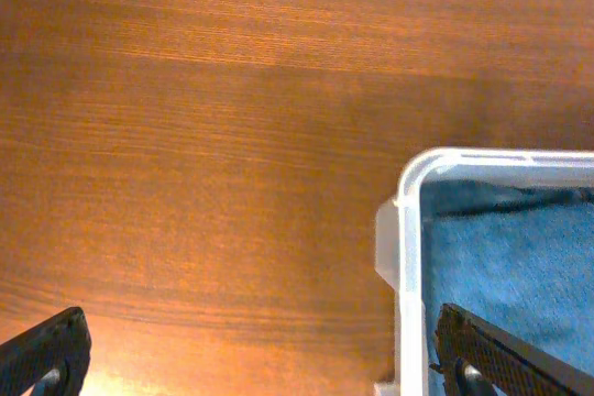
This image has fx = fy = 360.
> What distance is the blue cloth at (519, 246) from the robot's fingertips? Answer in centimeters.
20.2 cm
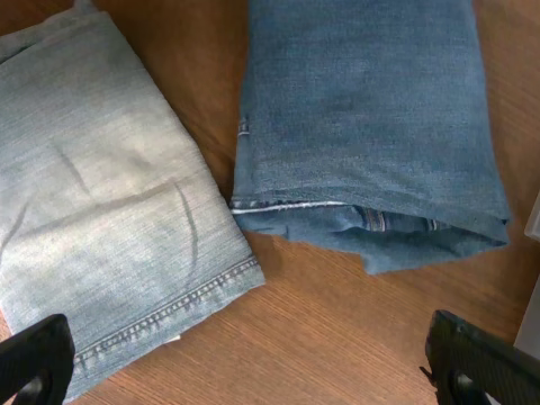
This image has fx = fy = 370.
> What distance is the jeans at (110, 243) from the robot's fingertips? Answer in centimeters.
17.9 cm
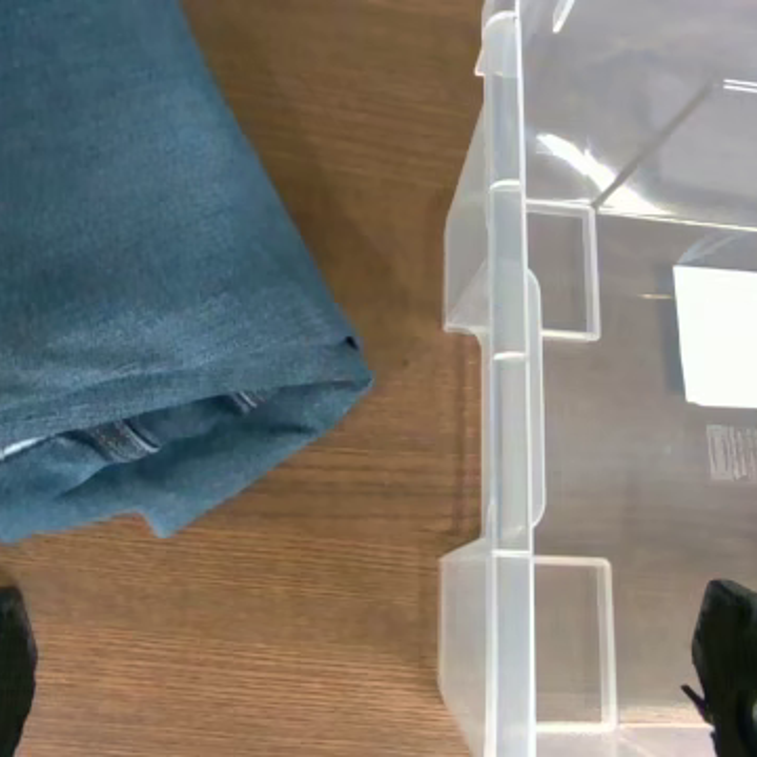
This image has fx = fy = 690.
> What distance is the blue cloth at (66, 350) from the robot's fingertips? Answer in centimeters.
18.3 cm
